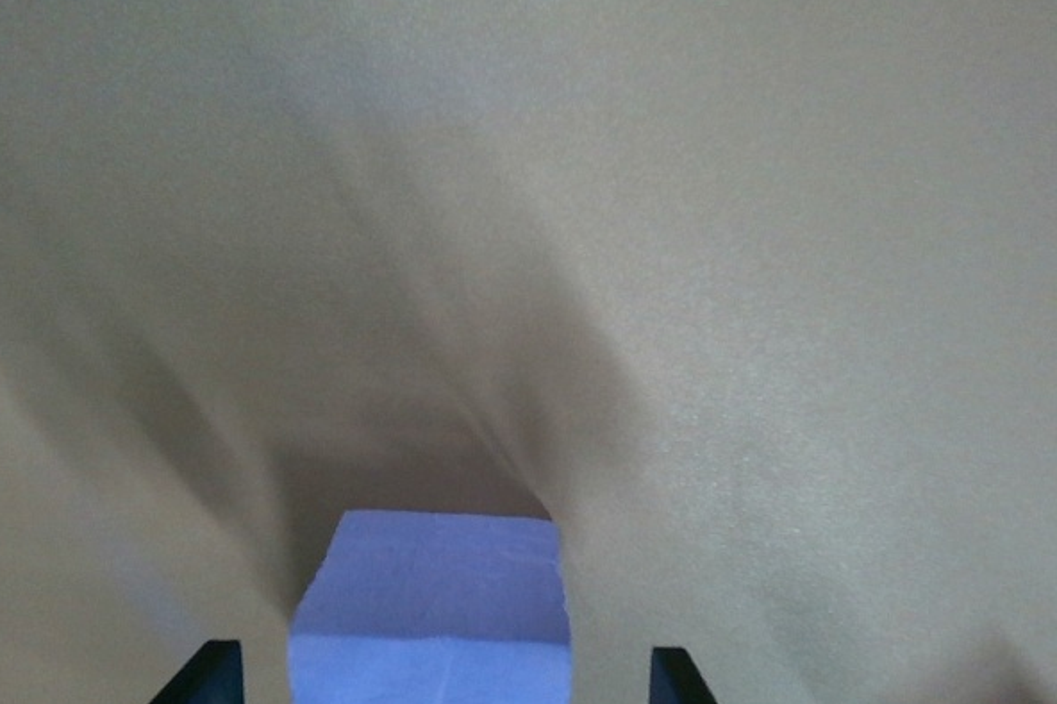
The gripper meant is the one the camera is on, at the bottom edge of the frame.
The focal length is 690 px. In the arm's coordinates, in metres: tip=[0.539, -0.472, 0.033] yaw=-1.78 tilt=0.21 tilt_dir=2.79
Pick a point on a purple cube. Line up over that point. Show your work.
Purple cube: at (431, 672)
Going straight down, the gripper lands at: (447, 682)
Error right in the image ≈ -0.002 m
Error up in the image ≈ 0.017 m
Image right, in the arm's axes = (cos(yaw), sin(yaw)) = (cos(-1.78), sin(-1.78)) = (-0.208, -0.978)
Image up, in the arm's axes = (-sin(yaw), cos(yaw)) = (0.978, -0.208)
Move = error right × image right + error up × image up = -0.002 × (-0.208, -0.978) + 0.017 × (0.978, -0.208) = (0.017, -0.002) m
New position = tip + move = (0.539, -0.472) + (0.017, -0.002) = (0.556, -0.474) m
Length of the move = √(0.017² + (-0.002)²) = 0.017 m
Lined up to begin with (within 0.02 m)? 0.017 < 0.02, so yes
